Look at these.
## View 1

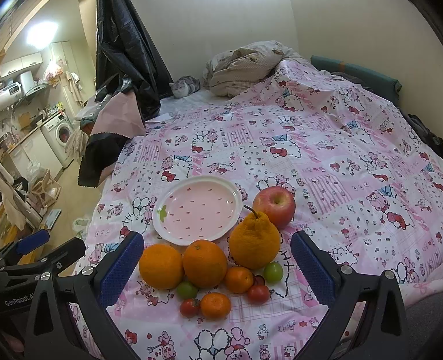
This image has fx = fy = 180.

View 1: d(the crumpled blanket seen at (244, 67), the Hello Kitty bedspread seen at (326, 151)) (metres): 0.652
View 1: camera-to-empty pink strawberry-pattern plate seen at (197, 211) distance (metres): 0.397
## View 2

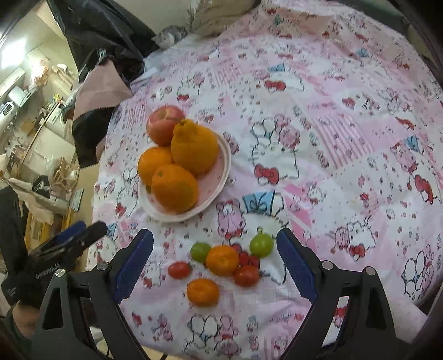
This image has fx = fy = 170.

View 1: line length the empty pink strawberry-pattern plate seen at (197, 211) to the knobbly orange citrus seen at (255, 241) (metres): 0.186
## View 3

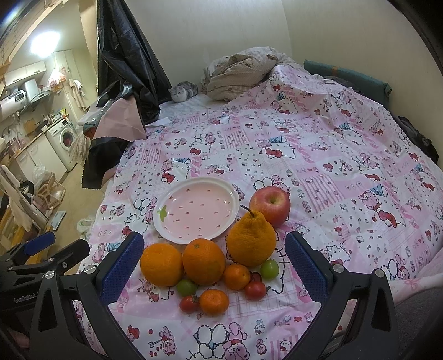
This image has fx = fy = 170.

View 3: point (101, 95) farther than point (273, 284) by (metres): 0.641
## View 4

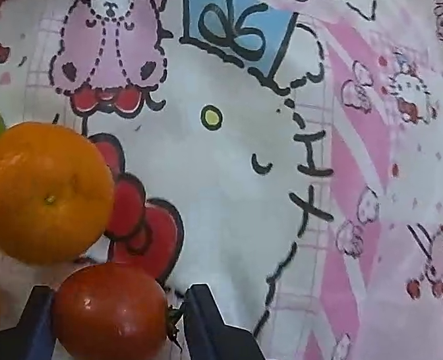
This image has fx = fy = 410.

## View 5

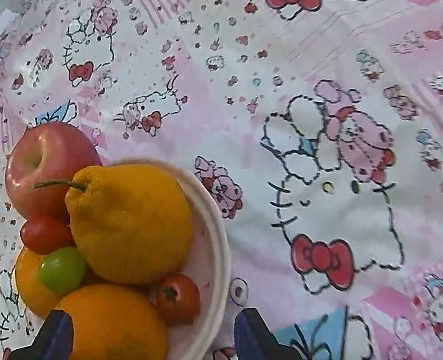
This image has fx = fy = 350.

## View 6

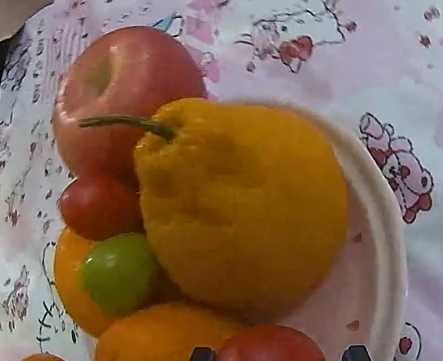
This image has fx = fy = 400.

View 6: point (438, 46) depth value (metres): 0.172
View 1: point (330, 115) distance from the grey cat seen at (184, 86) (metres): 1.069
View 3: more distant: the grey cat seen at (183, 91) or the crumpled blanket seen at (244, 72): grey cat
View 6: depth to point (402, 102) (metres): 0.174
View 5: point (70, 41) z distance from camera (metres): 0.424
